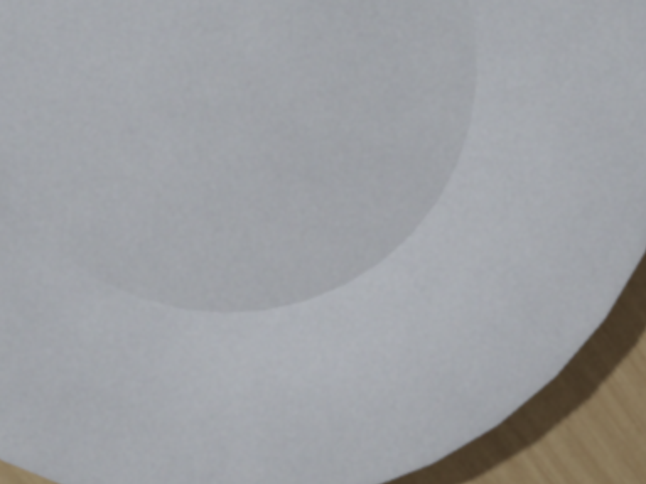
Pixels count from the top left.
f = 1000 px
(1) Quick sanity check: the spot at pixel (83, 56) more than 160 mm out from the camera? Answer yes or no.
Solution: yes
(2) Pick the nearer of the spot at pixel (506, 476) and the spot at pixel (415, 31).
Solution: the spot at pixel (415, 31)
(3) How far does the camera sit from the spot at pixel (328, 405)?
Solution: 240 mm
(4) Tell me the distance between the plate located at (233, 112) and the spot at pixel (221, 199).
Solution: 21 mm
